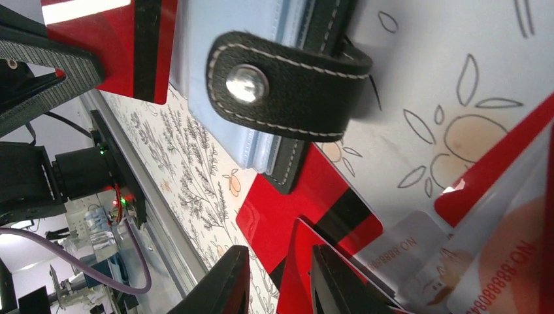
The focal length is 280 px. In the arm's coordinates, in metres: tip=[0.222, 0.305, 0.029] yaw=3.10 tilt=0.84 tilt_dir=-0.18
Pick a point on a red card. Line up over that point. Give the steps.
Red card: at (120, 29)
Spot straight below the gripper: (324, 235)
Gap right in the image: about -0.095 m
Gap up in the image: about 0.079 m
Image right, in the arm's axes = (cos(yaw), sin(yaw)) = (cos(3.10), sin(3.10)) = (-0.999, 0.042)
Image up, in the arm's axes = (-sin(yaw), cos(yaw)) = (-0.042, -0.999)
Move = gap right * image right + gap up * image up = -0.095 * (-0.999, 0.042) + 0.079 * (-0.042, -0.999) = (0.092, -0.083) m
Target = tip + move = (0.222, 0.305) + (0.092, -0.083) = (0.314, 0.222) m
Length of the move = sqrt(0.092^2 + (-0.083)^2) = 0.124 m
Lined up before moving (within 0.02 m)? 0.124 >= 0.02, so no
